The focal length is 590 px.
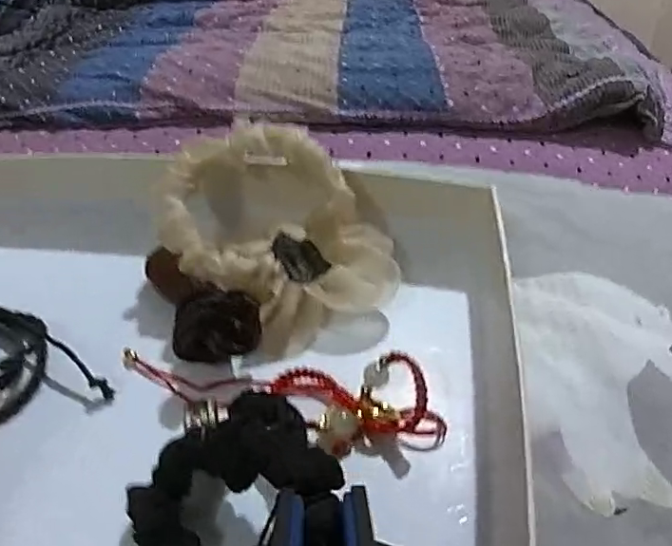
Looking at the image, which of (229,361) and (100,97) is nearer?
(229,361)

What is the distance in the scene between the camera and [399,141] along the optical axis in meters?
0.85

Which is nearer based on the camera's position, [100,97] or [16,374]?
[16,374]

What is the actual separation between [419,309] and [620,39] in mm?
1319

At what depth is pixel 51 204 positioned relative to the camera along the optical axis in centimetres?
23.4

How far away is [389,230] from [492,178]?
8.9cm

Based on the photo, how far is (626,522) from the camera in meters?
0.15

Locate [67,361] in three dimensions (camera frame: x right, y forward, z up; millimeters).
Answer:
(-93, 188, -29)

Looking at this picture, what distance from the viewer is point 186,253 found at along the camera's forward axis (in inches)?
7.55

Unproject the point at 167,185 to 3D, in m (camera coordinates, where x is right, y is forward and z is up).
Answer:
(-0.060, 0.204, 0.032)

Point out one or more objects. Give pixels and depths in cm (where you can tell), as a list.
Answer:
- black scrunchie (176,517): 13.1 cm
- red cord charm (363,403)
- striped quilt (269,32): 108.0 cm
- cream scrunchie (269,219): 21.4 cm

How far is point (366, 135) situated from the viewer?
86.3 centimetres

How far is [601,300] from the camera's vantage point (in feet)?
0.71

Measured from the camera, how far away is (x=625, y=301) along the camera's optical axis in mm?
217

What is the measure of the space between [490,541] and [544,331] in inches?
3.46

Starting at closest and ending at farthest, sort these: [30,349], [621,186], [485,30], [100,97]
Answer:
[30,349], [621,186], [100,97], [485,30]

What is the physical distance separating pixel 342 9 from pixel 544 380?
1210 millimetres

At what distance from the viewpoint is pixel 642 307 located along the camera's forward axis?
8.48 inches
